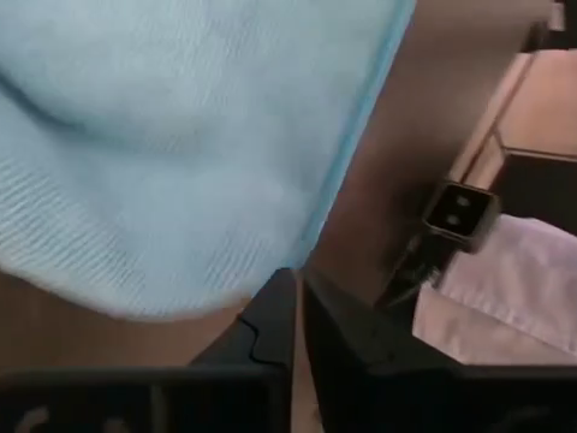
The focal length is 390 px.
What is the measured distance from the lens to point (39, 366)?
0.506ft

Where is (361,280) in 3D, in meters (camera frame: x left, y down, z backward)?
(-0.056, 0.050, -0.309)

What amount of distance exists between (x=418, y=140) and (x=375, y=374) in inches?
10.86

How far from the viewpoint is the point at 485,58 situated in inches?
13.38

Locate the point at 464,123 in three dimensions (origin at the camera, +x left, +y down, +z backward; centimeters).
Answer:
(-15.2, -8.1, -34.6)

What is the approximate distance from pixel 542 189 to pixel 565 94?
0.666m

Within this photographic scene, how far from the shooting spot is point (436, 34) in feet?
0.936

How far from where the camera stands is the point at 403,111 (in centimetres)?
28.2

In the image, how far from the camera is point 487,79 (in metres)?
0.353

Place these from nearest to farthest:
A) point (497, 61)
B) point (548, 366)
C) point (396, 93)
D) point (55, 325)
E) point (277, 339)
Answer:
point (548, 366)
point (277, 339)
point (55, 325)
point (396, 93)
point (497, 61)

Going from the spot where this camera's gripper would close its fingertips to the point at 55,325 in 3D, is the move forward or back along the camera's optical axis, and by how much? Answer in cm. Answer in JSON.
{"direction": "forward", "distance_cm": 4.4}

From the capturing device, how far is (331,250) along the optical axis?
0.887 ft

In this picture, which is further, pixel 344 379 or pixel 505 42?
pixel 505 42

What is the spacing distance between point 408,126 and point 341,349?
0.251m

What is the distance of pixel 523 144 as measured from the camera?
2.346m

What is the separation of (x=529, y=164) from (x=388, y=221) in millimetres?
2332

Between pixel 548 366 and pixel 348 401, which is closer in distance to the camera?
pixel 548 366

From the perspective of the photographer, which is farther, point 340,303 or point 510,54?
point 510,54

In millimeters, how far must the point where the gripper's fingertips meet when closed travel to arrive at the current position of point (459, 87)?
284

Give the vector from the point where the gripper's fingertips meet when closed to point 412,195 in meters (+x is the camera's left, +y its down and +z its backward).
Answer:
(-0.097, -0.037, -0.211)

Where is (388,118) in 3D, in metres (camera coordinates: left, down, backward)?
(-0.068, -0.067, -0.272)

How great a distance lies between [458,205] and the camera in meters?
0.332

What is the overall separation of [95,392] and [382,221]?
28.4 cm

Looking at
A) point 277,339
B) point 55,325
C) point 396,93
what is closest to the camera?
point 277,339

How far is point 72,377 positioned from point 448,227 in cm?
33.0

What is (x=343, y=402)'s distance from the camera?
0.070 metres

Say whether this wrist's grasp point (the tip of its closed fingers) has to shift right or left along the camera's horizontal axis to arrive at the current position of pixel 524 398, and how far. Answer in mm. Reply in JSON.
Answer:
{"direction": "right", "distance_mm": 19}
